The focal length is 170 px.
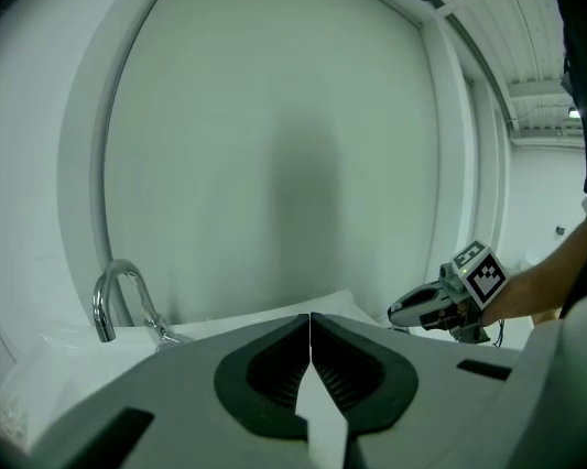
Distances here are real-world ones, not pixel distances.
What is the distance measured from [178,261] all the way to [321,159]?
55.2 centimetres

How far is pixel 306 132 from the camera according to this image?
0.484m

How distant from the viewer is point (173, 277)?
1.462 ft

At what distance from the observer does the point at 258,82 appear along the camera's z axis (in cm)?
39.9

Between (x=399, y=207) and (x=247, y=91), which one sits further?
(x=399, y=207)

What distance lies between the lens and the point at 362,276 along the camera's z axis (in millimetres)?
696

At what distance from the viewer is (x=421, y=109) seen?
2.088ft

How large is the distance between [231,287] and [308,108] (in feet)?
2.107

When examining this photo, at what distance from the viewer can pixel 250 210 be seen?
48.4cm

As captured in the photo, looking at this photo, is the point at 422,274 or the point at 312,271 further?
the point at 422,274

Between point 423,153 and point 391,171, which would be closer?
point 391,171

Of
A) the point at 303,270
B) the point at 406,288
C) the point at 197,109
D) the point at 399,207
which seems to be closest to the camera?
the point at 197,109

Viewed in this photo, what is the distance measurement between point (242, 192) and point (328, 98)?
1.463ft

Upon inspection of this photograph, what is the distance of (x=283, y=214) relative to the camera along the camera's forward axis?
1.703ft

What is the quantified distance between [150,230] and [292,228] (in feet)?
1.422

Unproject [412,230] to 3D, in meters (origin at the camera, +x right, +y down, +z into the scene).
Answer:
(0.633, -0.019, 0.767)

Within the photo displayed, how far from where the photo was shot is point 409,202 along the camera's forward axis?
0.712 metres

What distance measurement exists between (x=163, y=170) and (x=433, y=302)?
67.6cm

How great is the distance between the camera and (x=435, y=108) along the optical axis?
68.1 centimetres

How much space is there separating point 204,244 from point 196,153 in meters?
0.262

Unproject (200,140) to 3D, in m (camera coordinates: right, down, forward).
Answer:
(-0.261, -0.262, 0.396)

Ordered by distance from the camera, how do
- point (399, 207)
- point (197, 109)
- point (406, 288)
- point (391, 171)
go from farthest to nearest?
point (406, 288), point (399, 207), point (391, 171), point (197, 109)

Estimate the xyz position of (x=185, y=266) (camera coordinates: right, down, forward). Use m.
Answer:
(-0.327, 0.099, 0.453)
